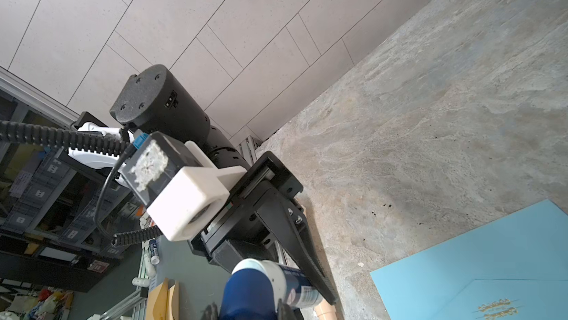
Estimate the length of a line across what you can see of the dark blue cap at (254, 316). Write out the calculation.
Real span: about 2.1 cm
Edges: (219, 316), (276, 316)
Span in pixels = 276 - 219 = 57 px
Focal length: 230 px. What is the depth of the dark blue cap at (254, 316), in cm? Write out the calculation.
Depth = focal length * real span / span in pixels = 230 * 2.1 / 57 = 8.5 cm
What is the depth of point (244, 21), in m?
0.552
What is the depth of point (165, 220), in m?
0.113
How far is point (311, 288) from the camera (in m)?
0.155
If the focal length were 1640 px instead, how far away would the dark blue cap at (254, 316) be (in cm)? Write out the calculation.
Depth = focal length * real span / span in pixels = 1640 * 2.1 / 57 = 60.4 cm
